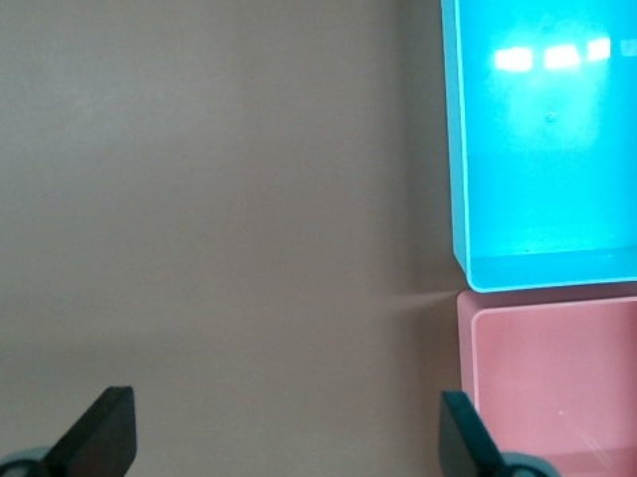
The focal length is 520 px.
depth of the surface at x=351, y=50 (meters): 0.55
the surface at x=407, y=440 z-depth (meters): 0.62
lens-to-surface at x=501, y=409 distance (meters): 0.61
